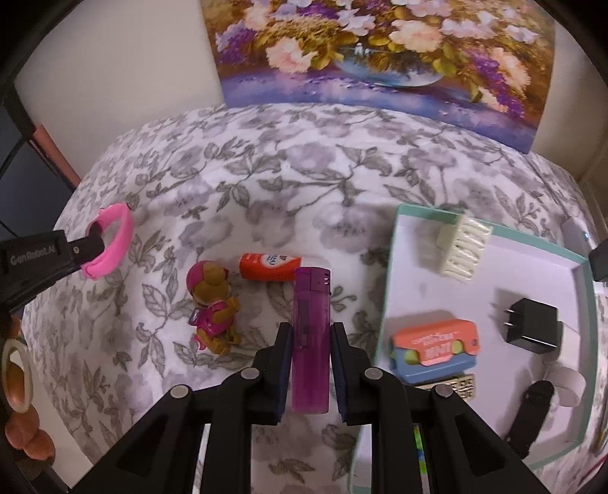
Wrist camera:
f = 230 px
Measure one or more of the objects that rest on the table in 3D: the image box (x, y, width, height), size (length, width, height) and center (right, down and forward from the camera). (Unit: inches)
toy dog figurine: [186, 261, 55, 95], [2.8, 1.8, 1.4], [-2.8, 2.0, 7.0] in

